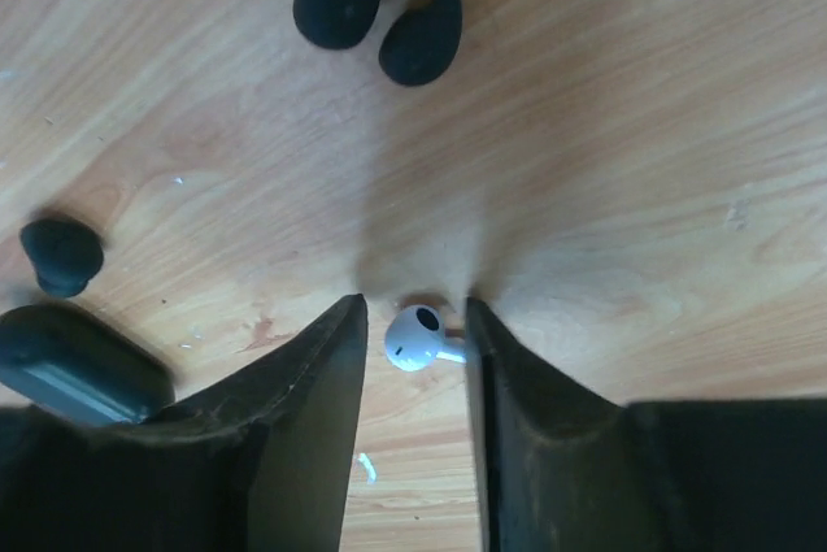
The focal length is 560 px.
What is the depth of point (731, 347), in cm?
14.3
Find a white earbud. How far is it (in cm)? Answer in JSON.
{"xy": [414, 340], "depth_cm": 14.7}
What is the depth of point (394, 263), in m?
0.143
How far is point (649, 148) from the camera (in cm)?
10.6
